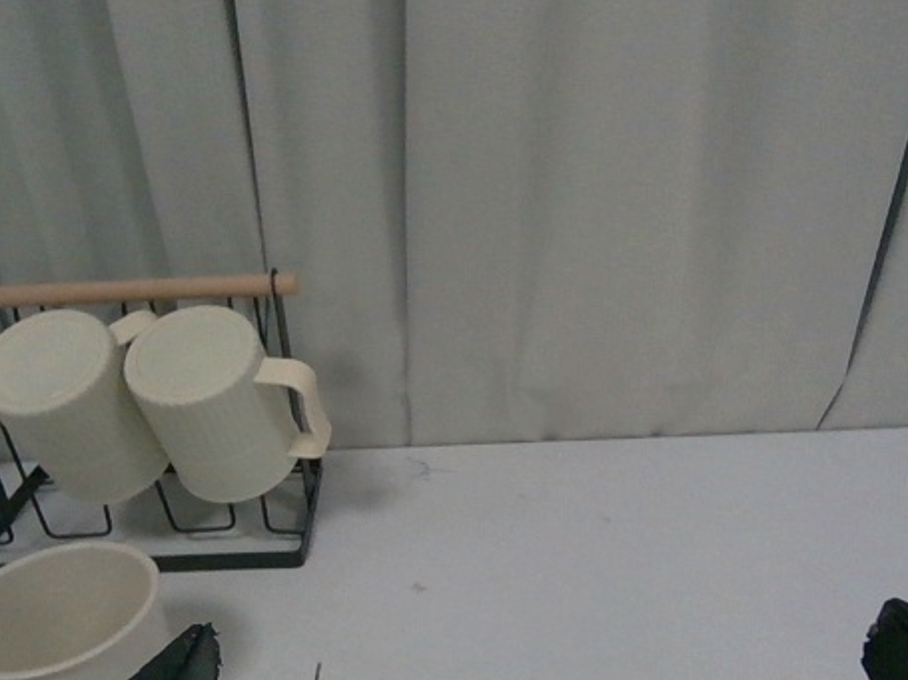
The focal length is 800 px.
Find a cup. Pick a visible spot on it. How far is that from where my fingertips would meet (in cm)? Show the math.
Where the fingertips would meet: pixel (508, 628), depth ~ 10.0 cm
Cup: pixel (202, 379), depth ~ 42.6 cm
Forward = object depth - fingertip depth = 42.6 - 10.0 = 32.6 cm
Right of the fingertips ~ -13.8 cm
Down from the fingertips ~ -6.0 cm
Straight-line distance = sqrt(forward**2 + right**2 + down**2) = sqrt(32.6**2 + (-13.8)**2 + (-6.0)**2) = 35.9 cm
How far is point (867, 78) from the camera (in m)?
0.476
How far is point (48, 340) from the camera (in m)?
0.439
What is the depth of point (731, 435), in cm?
65.5
